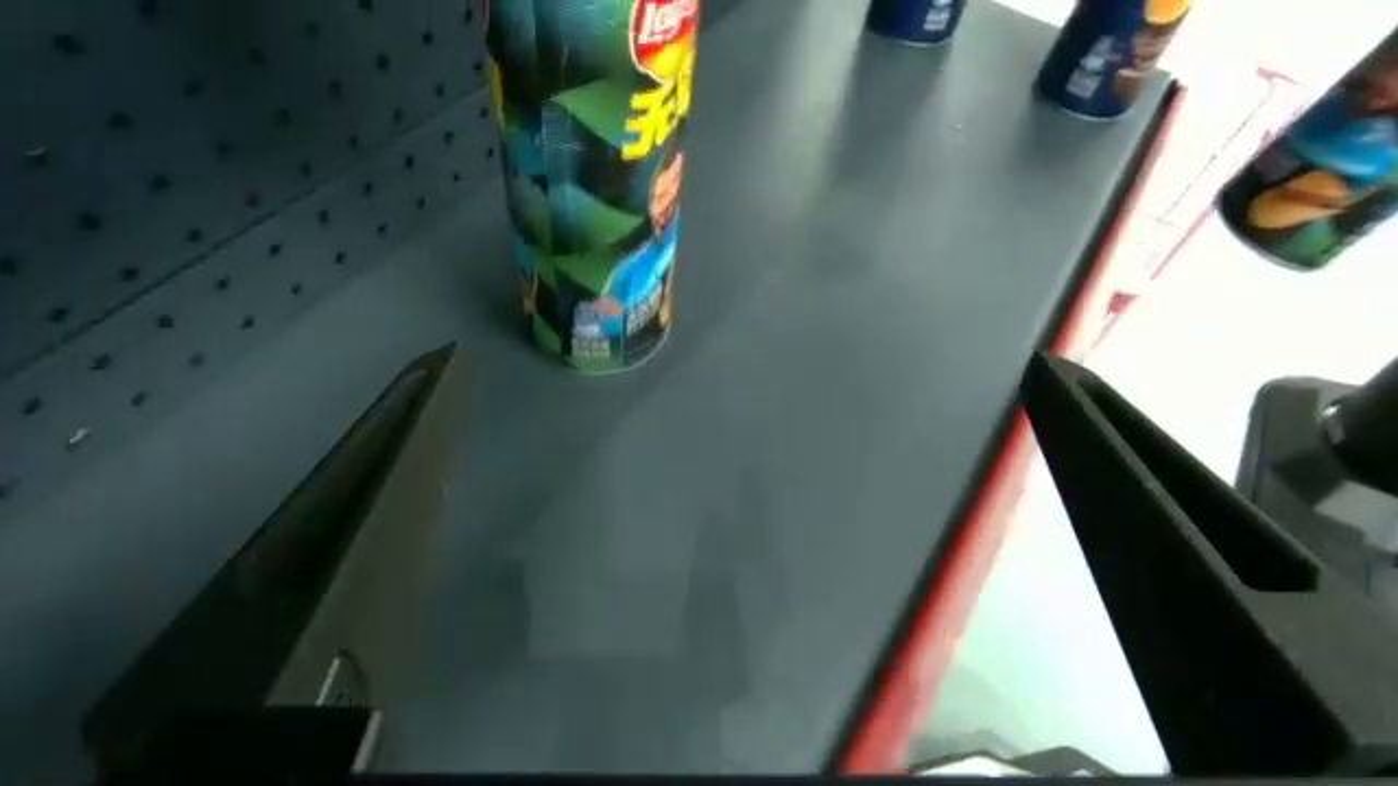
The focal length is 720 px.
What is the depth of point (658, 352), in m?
0.335
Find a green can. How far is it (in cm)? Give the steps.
Position in the image: (584, 186)
Edges: (505, 186), (682, 186)
Apparent size = 682 - 505 = 177 px
Real size ≈ 6.5 cm
Depth = focal length × real size / apparent size = 720 × 6.5 / 177 = 26.4 cm
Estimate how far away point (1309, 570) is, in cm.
8.2
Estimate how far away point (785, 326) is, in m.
0.347
